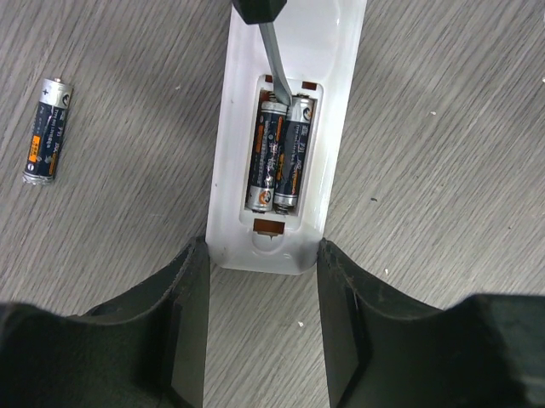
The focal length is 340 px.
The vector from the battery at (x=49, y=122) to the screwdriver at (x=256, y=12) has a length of 9.6 centimeters.
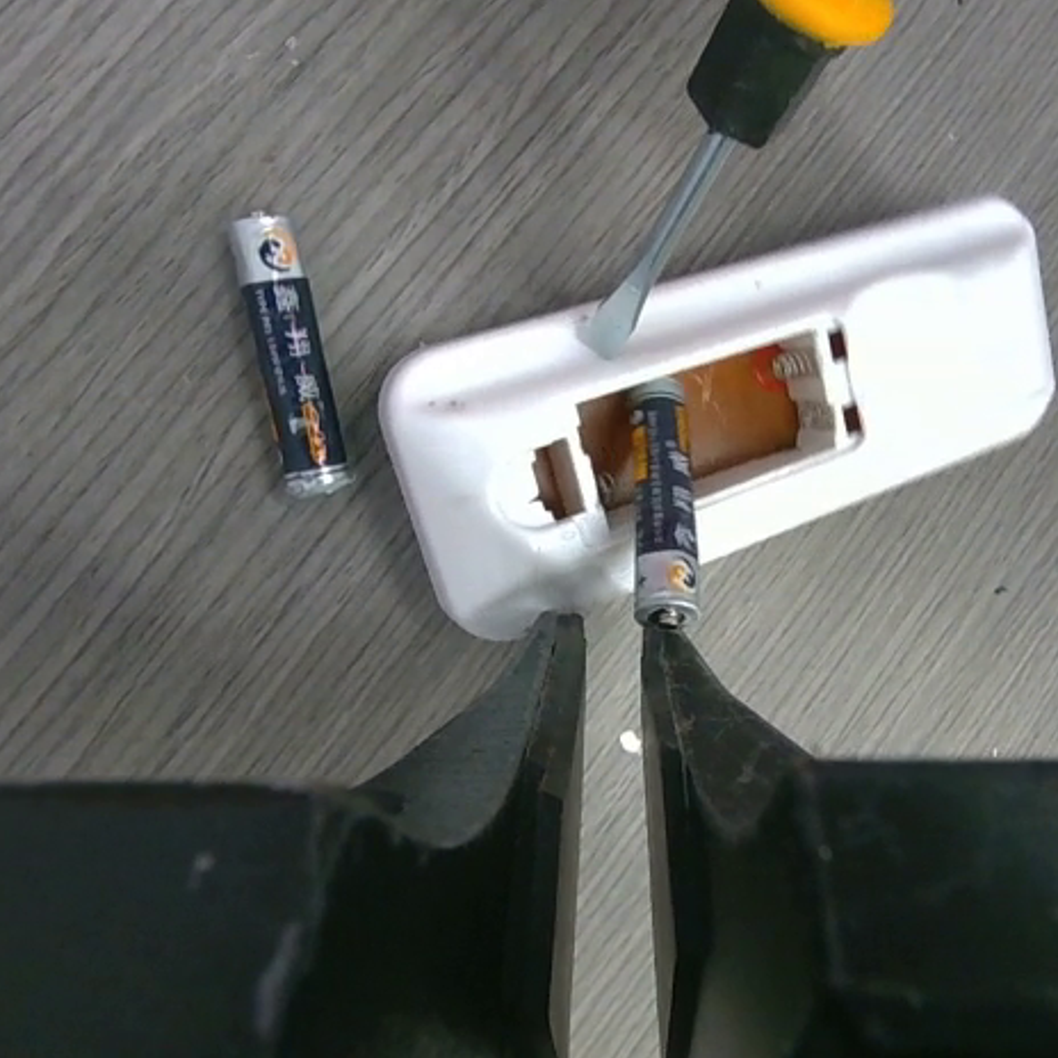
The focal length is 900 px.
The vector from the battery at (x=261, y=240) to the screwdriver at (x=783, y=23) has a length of 8.0 centimeters.
